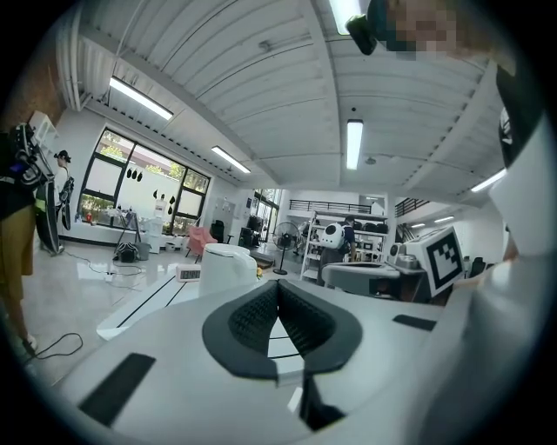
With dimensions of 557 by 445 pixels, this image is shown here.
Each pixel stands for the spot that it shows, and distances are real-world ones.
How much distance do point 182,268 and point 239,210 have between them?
4850 millimetres

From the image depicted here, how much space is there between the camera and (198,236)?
305.1 cm

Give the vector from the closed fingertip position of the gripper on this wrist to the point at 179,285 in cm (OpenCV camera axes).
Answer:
(-44.2, 24.6, 36.1)

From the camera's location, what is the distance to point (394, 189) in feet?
9.32

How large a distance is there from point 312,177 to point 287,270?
2.84 m

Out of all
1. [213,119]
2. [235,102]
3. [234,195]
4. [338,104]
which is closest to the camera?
[338,104]

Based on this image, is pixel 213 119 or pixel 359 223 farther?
pixel 359 223

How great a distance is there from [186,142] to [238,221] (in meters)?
3.31

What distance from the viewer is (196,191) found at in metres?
3.82

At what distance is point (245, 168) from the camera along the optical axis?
9.960ft

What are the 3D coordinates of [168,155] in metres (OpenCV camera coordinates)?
(-2.930, -1.729, 2.736)

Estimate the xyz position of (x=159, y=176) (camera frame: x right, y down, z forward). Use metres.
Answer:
(-3.166, -1.140, 2.757)

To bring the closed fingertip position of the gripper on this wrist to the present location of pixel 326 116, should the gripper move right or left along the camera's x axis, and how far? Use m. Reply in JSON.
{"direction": "right", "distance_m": 0.722}

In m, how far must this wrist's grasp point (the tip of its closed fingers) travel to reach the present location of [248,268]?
0.21

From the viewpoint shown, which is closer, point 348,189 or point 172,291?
point 172,291

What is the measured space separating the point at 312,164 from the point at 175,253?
4.18 meters

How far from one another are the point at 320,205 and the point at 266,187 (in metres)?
3.17

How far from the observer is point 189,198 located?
3.66 metres

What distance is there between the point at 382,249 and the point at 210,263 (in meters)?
3.90

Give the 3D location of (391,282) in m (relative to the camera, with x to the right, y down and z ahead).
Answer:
(0.143, 0.080, 0.123)

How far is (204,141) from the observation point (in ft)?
8.50

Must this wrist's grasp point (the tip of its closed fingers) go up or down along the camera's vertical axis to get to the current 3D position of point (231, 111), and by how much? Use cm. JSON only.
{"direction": "up", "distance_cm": 181.2}

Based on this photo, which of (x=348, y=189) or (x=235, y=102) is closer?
(x=235, y=102)

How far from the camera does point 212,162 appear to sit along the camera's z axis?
3650 mm

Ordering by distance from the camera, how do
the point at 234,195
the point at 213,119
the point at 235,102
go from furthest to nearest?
the point at 234,195 > the point at 213,119 > the point at 235,102

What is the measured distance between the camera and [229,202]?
4305 mm

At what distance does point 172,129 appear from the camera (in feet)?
6.90
